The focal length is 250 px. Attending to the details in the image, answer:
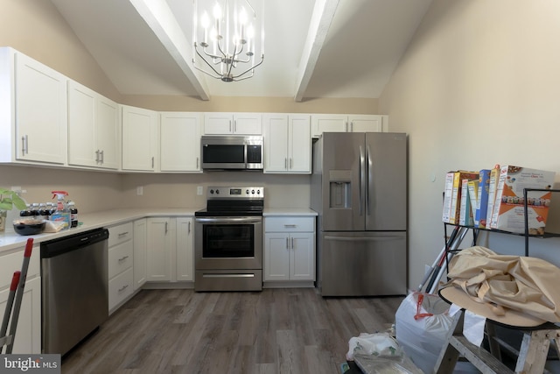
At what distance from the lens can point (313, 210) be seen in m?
3.24

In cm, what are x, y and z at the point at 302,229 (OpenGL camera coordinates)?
(26, -50, -299)

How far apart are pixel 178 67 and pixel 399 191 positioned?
2.99 meters

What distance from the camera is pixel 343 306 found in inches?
102

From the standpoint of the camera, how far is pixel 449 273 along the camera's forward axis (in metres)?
1.23

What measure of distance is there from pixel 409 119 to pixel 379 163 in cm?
63

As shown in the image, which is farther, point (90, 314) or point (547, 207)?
point (90, 314)

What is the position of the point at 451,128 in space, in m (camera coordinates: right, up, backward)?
(1.50, 0.51, -2.21)

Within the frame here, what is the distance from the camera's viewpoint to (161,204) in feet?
11.7

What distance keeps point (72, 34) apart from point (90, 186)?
160 cm

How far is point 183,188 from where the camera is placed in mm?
3582

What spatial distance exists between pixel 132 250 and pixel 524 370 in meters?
3.03

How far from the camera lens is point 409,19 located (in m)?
2.64

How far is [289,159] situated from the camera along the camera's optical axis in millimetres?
3316

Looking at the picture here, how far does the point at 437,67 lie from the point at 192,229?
3062mm

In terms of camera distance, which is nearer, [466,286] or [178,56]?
[466,286]

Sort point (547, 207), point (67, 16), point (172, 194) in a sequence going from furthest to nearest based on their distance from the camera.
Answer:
point (172, 194) → point (67, 16) → point (547, 207)

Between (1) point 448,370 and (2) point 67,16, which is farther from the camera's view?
(2) point 67,16

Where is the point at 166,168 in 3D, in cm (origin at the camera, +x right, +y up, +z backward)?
(-147, 24, -327)

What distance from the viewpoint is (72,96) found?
2.16m

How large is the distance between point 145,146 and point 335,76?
2.59m

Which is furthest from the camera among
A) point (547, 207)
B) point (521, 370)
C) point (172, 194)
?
point (172, 194)

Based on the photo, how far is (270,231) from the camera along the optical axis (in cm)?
297
